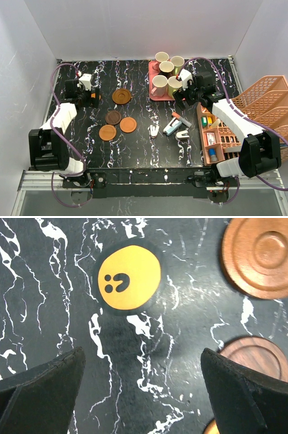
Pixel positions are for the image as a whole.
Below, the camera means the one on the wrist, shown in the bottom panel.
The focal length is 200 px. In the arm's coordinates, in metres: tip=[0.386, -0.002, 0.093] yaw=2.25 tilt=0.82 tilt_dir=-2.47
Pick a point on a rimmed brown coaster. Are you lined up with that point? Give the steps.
Rimmed brown coaster: pixel (271, 256)
Spot straight below the gripper: (142, 339)
Error right in the image ≈ 0.144 m
Error up in the image ≈ 0.094 m
Image right, in the arm's axes = (cos(yaw), sin(yaw)) = (cos(2.25), sin(2.25)) = (-0.628, 0.778)
Image up, in the arm's axes = (-sin(yaw), cos(yaw)) = (-0.778, -0.628)
Move = error right × image right + error up × image up = 0.144 × (-0.628, 0.778) + 0.094 × (-0.778, -0.628) = (-0.164, 0.053) m
Goal = tip + move = (0.386, -0.002) + (-0.164, 0.053) = (0.222, 0.051) m
Distance to move = √((-0.164)² + 0.053²) = 0.172 m
Lined up (within 0.02 m)? 0.172 ≥ 0.02, so no
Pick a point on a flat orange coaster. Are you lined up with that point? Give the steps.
Flat orange coaster: pixel (128, 279)
Spot straight below the gripper: (142, 339)
Error right in the image ≈ -0.017 m
Error up in the image ≈ 0.069 m
Image right, in the arm's axes = (cos(yaw), sin(yaw)) = (cos(2.25), sin(2.25)) = (-0.628, 0.778)
Image up, in the arm's axes = (-sin(yaw), cos(yaw)) = (-0.778, -0.628)
Move = error right × image right + error up × image up = -0.017 × (-0.628, 0.778) + 0.069 × (-0.778, -0.628) = (-0.043, -0.057) m
Goal = tip + move = (0.386, -0.002) + (-0.043, -0.057) = (0.343, -0.059) m
Distance to move = √((-0.043)² + (-0.057)²) = 0.071 m
Lined up (within 0.02 m)? 0.071 ≥ 0.02, so no
